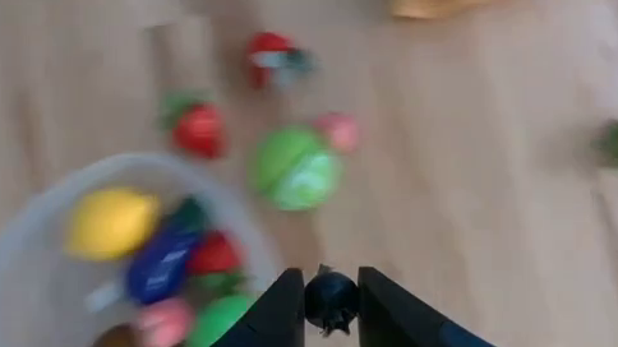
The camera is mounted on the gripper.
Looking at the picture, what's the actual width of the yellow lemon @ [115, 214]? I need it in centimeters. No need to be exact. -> Approximately 5 centimeters.
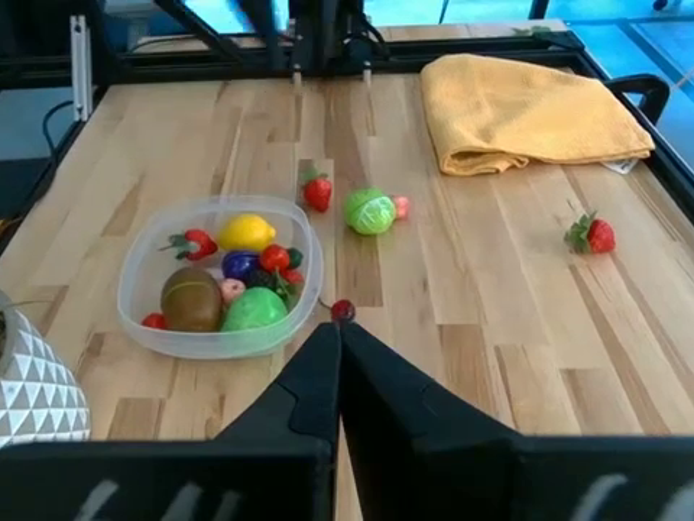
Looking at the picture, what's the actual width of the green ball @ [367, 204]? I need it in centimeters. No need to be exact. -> Approximately 5 centimeters.
